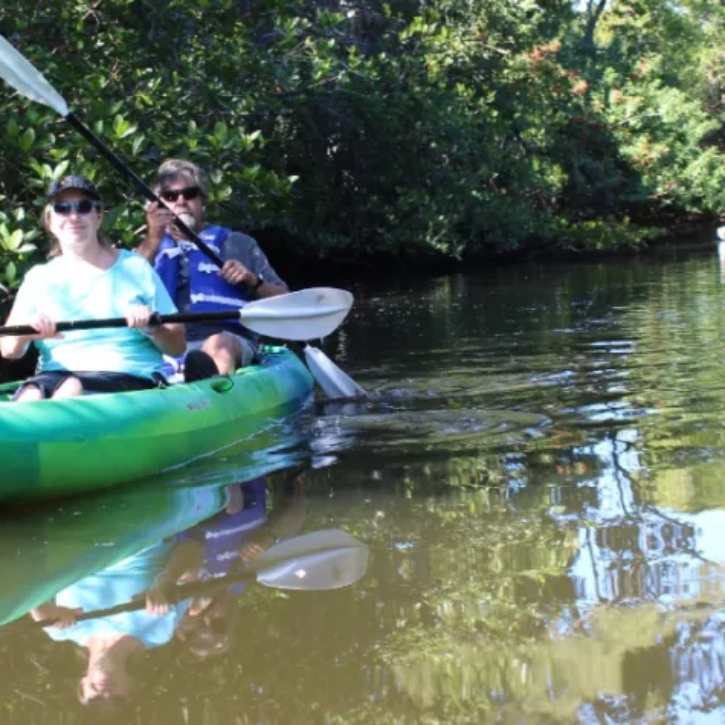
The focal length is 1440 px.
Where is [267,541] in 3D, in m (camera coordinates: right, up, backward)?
(-0.32, -0.60, -4.85)

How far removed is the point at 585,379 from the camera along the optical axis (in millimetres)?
8575

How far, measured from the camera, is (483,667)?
3.41 m

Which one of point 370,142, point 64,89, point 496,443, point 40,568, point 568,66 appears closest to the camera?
point 40,568

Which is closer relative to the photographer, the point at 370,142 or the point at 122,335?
the point at 122,335

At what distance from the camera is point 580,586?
4034 millimetres

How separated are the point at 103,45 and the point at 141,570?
21.3ft

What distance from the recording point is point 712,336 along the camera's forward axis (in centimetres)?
1044

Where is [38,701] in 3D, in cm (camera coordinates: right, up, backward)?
(-75, -78, -334)

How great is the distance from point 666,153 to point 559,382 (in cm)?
2192

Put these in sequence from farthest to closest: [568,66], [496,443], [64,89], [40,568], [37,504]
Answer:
[568,66], [64,89], [496,443], [37,504], [40,568]

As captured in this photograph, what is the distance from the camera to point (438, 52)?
19582mm

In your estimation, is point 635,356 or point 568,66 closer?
point 635,356

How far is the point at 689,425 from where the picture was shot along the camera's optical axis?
6.70 meters

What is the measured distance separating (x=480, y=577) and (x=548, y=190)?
796 inches

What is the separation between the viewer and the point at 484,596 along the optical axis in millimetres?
3998

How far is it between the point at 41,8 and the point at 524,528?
5934mm

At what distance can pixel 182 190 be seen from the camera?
23.2ft

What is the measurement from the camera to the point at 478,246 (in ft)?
75.5

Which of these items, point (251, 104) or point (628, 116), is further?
point (628, 116)

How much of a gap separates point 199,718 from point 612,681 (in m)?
0.92

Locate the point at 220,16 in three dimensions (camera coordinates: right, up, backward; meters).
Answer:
(-1.13, 2.76, -11.31)

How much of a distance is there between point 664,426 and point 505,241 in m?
16.4
